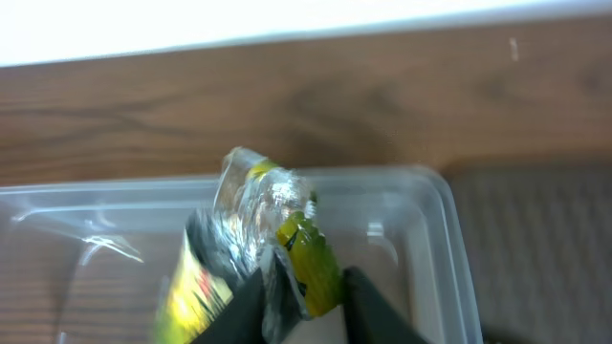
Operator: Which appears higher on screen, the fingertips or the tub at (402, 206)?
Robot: In the picture, the tub at (402, 206) appears higher than the fingertips.
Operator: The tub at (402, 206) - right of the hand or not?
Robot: Yes
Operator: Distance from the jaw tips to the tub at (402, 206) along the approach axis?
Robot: I'd say 4.2 inches.
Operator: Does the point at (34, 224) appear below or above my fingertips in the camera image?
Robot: In the camera image, the point at (34, 224) is above the fingertips.
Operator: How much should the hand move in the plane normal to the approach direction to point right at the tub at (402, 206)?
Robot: It's 2.5 inches to the right and 1.6 inches down.
